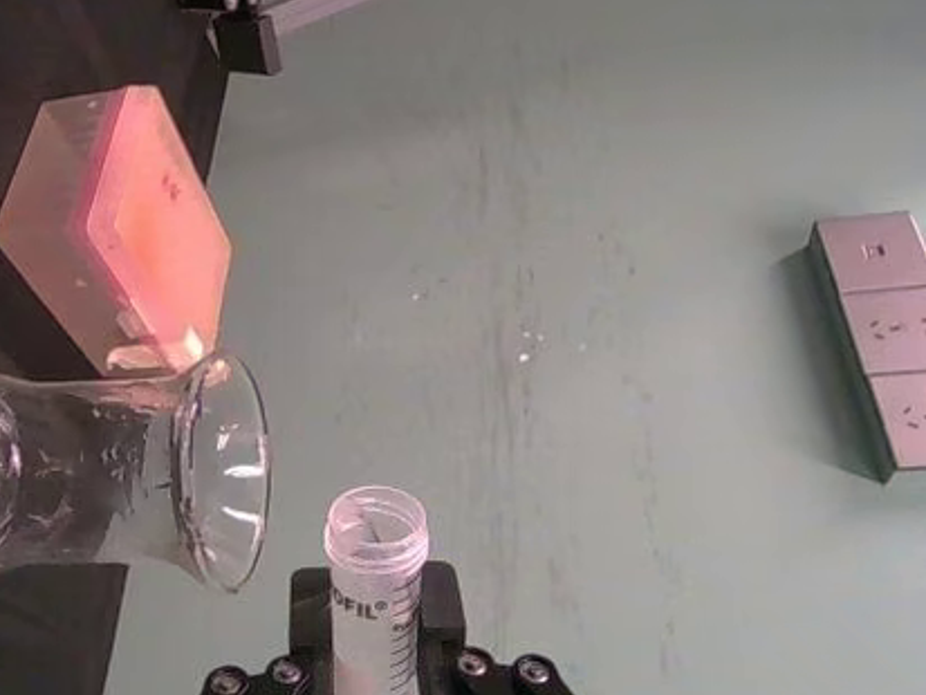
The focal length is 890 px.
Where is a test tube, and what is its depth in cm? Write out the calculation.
Location: (377, 541)
Endpoints: (332, 629), (415, 629)
Apparent size = 415 - 332 = 83 px
Physical size ~ 1.4 cm
Distance = focal length * physical size / apparent size = 890 * 1.4 / 83 = 15.0 cm
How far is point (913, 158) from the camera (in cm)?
89.2
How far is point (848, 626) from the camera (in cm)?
66.5
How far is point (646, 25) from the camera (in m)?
1.064
